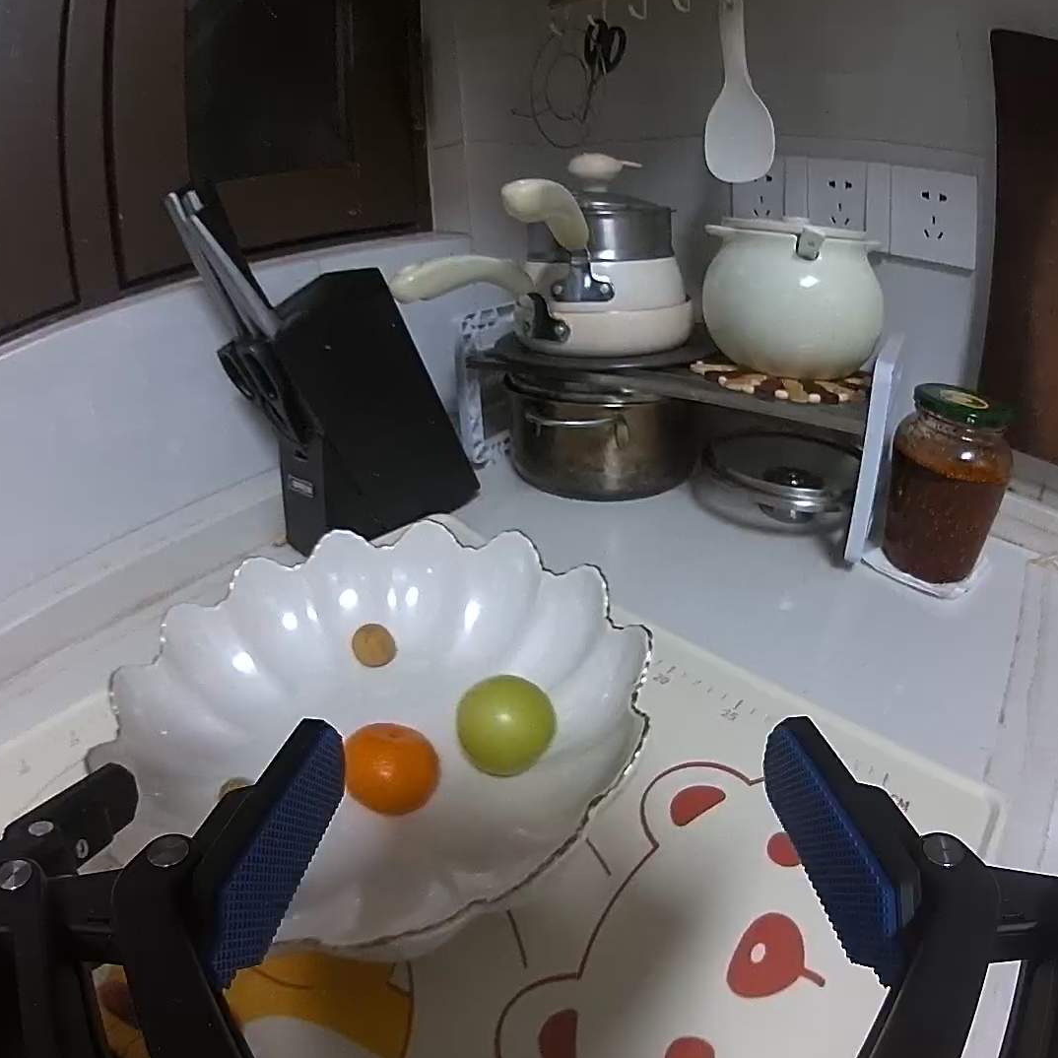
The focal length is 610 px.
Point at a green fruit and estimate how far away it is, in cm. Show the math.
Position in the image: (506, 724)
Opposite edges: (483, 680), (527, 768)
Size in the image = sqrt((527 - 483)^2 + (768 - 680)^2) = 98 px
True size: about 4.7 cm
Depth = focal length * true size / size in the image = 610 * 4.7 / 98 = 29.3 cm
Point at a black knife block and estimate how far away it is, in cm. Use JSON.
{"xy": [359, 412], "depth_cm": 44.3}
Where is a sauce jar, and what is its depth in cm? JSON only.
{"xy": [945, 486], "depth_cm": 37.8}
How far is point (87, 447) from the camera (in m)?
0.380
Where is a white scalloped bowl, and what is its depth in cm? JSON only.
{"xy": [231, 668], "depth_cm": 33.3}
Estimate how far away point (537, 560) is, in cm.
36.1
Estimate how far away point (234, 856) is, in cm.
7.2
